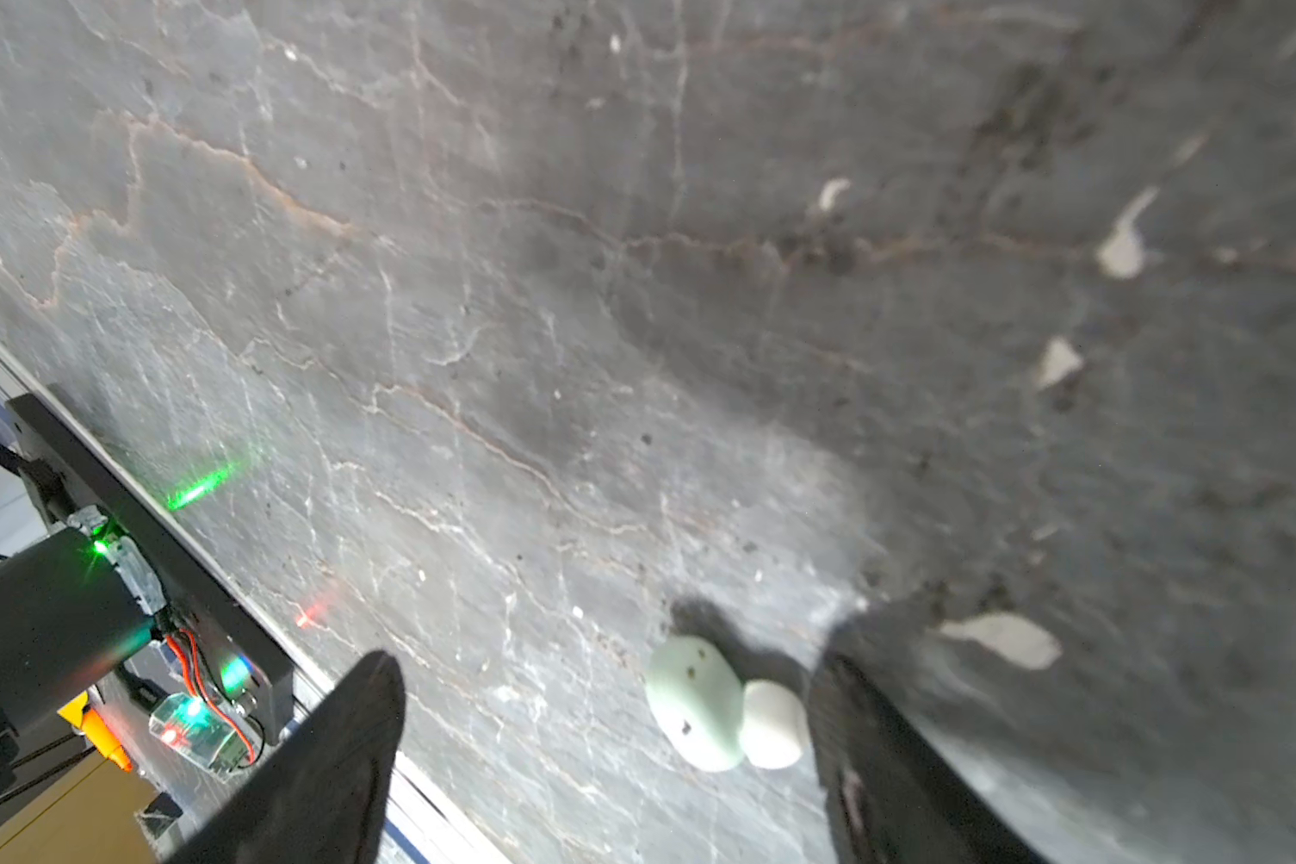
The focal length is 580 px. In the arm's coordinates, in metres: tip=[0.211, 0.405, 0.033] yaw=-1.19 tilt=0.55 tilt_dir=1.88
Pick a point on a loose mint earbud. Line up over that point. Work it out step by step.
Loose mint earbud: at (696, 701)
Going straight down, the gripper lands at: (660, 591)
Error right in the image ≈ 0.014 m
Error up in the image ≈ -0.007 m
Image right, in the arm's axes = (cos(yaw), sin(yaw)) = (cos(-1.19), sin(-1.19)) = (0.372, -0.928)
Image up, in the arm's axes = (-sin(yaw), cos(yaw)) = (0.928, 0.372)
Move = error right × image right + error up × image up = 0.014 × (0.372, -0.928) + (-0.007) × (0.928, 0.372) = (-0.001, -0.016) m
New position = tip + move = (0.211, 0.405) + (-0.001, -0.016) = (0.210, 0.389) m
Distance to move = √((-0.001)² + (-0.016)²) = 0.016 m
Lined up already (within 0.02 m)? 0.016 < 0.02, so yes
